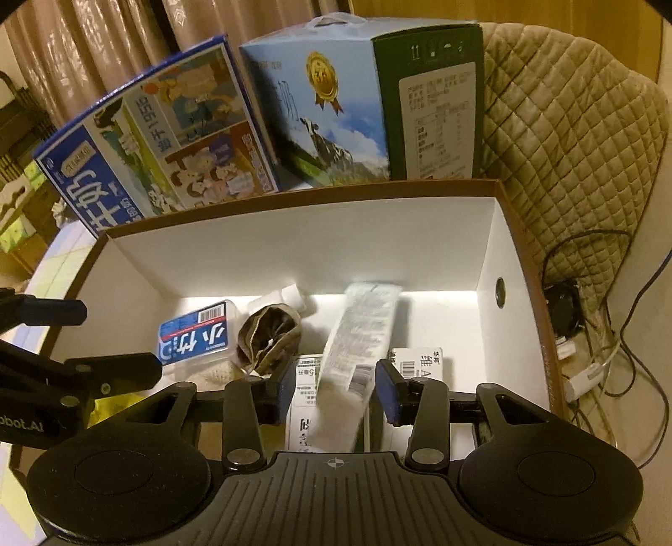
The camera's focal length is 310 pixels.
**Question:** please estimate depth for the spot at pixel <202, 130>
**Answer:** 11.9 in

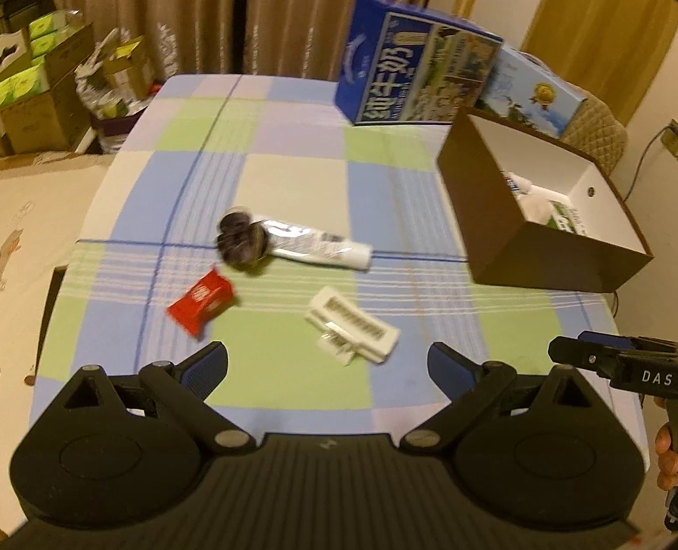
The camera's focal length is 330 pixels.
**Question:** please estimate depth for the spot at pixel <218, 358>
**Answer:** 4.8 in

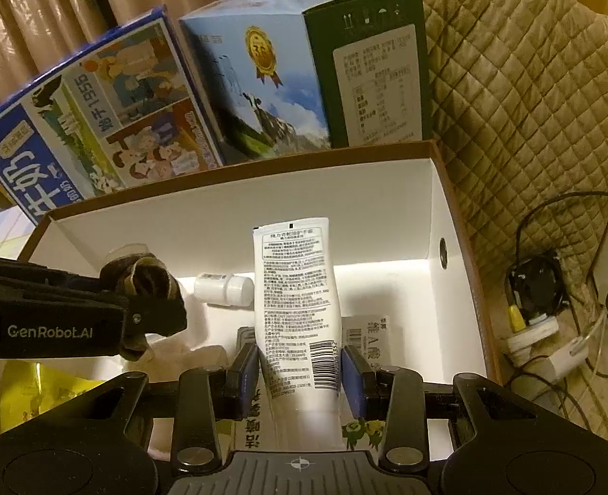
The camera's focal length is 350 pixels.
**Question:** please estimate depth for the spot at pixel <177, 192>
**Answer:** 9.9 in

